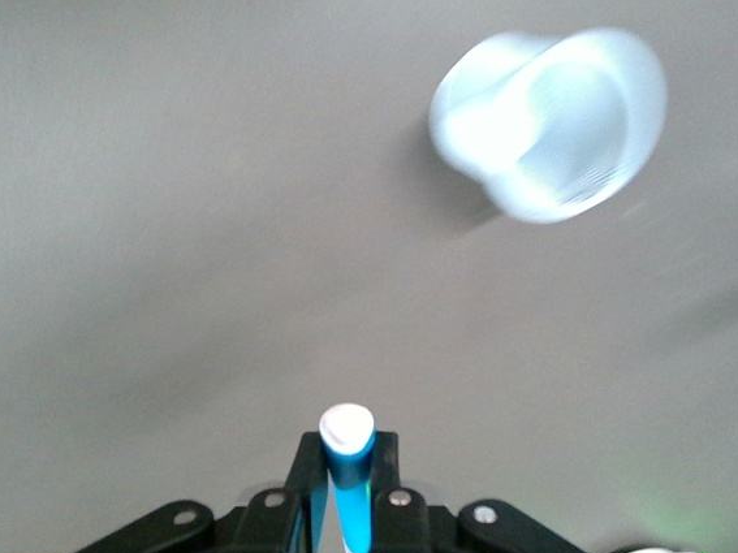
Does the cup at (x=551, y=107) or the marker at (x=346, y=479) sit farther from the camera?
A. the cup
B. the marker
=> A
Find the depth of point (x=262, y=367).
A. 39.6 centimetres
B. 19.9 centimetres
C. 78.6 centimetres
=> A
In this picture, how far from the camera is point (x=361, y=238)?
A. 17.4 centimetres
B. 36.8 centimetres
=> B
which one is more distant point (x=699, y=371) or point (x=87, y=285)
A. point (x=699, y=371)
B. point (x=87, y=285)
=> A
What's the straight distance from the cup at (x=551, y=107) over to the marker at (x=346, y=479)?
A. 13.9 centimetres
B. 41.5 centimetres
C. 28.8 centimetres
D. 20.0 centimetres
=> C
